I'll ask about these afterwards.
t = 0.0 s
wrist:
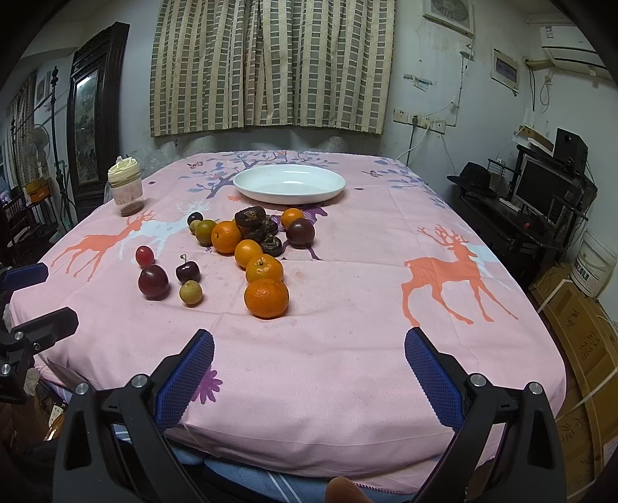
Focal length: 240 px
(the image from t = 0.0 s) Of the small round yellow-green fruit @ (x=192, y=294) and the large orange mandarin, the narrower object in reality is the small round yellow-green fruit.
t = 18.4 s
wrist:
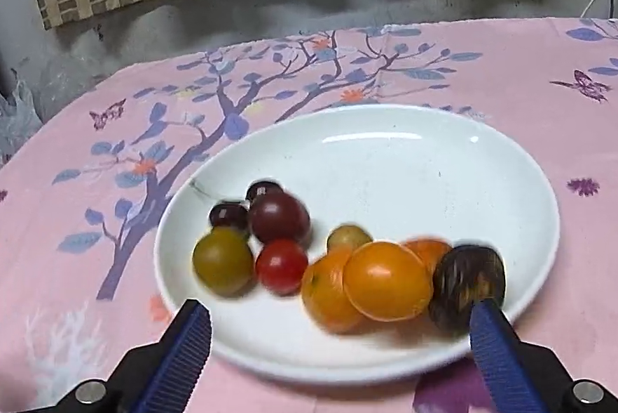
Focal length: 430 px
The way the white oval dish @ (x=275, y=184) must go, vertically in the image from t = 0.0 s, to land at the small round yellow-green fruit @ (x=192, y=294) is down.
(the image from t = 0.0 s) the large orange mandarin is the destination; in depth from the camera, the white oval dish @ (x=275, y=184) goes closer
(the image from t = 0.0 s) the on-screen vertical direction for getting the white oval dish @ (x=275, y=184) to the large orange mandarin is down
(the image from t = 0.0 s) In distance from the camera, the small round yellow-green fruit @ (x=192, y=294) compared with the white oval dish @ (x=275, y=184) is closer.
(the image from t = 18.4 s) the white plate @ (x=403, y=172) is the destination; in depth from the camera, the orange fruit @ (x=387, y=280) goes farther
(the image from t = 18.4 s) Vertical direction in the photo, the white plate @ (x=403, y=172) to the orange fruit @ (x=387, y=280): down.
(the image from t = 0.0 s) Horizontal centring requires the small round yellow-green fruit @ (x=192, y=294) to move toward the right.
